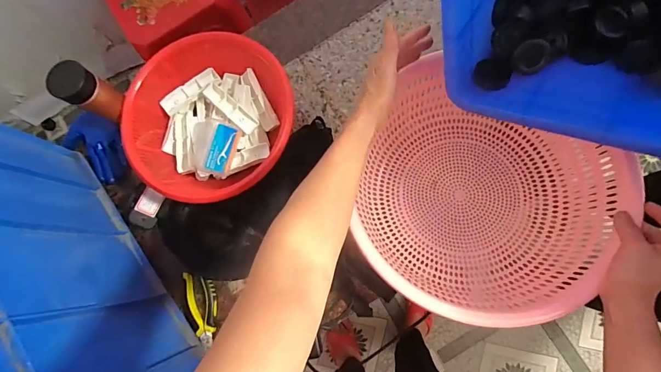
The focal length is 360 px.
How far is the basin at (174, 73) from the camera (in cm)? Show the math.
Endpoints: (121, 115), (295, 115)
Physical size ≈ 31.6 cm
Size in pixels = 295 − 121 = 174 px
Depth = focal length × physical size / size in pixels = 360 × 31.6 / 174 = 65.4 cm
